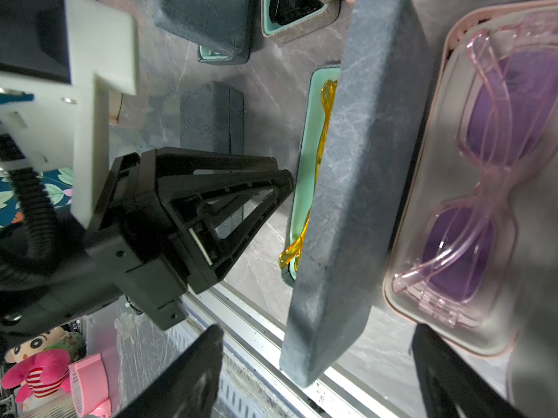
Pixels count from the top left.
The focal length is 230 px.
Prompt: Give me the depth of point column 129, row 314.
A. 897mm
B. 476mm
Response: B

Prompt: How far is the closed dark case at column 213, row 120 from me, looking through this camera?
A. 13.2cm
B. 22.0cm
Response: B

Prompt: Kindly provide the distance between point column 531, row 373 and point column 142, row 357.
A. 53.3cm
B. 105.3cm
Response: A

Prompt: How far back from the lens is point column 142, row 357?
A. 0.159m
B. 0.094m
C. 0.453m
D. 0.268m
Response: C

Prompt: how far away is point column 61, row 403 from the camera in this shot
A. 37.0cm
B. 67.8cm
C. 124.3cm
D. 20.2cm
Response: B

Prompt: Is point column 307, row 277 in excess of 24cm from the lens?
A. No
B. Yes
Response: A

